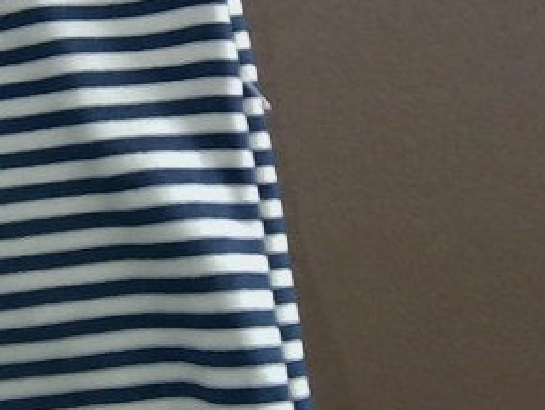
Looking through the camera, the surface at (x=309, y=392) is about 6.4 in away.
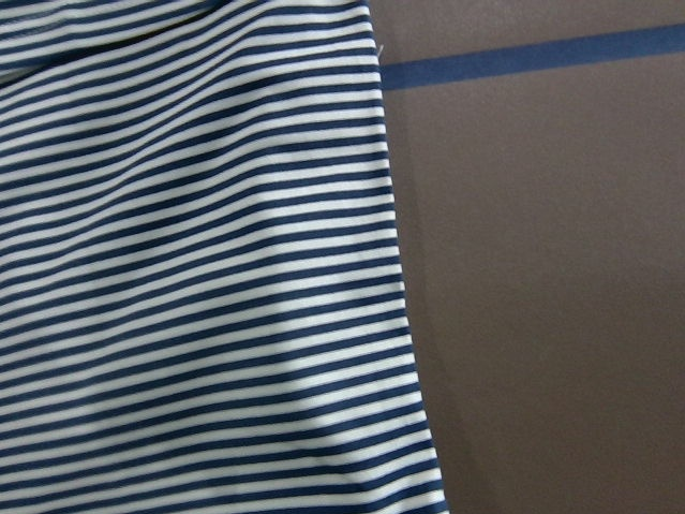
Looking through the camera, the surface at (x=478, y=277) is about 7.0 in away.
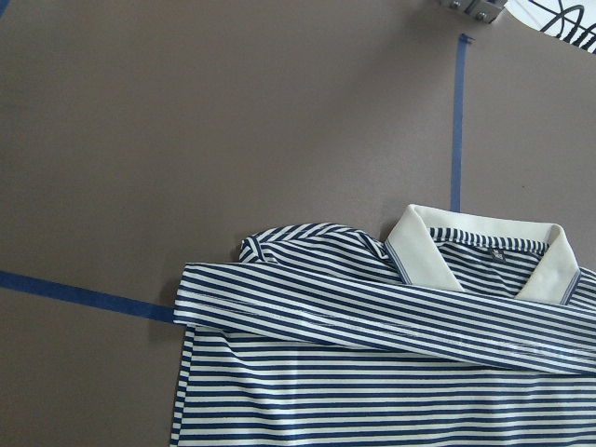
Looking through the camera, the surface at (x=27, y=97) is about 12.2 in away.
